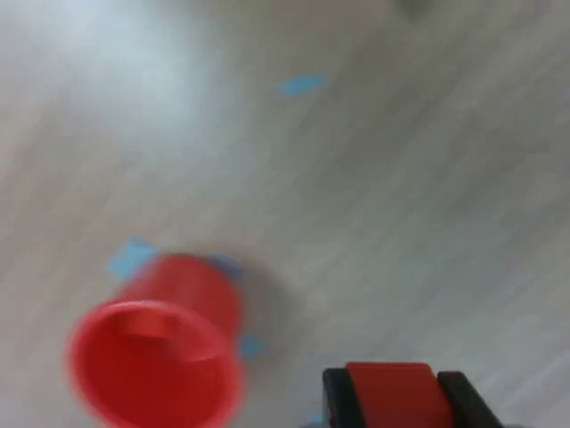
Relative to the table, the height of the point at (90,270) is 0.0 centimeters.
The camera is 30.8 centimeters above the table.
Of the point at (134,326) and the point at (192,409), the point at (134,326) is lower.
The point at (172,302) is 6.7 centimeters above the table.
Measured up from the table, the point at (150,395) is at 4.7 centimeters.
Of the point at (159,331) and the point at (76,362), the point at (159,331) is lower.
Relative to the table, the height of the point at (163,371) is 2.3 centimeters.
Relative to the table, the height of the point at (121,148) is 0.0 centimeters.
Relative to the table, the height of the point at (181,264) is 1.6 centimeters.
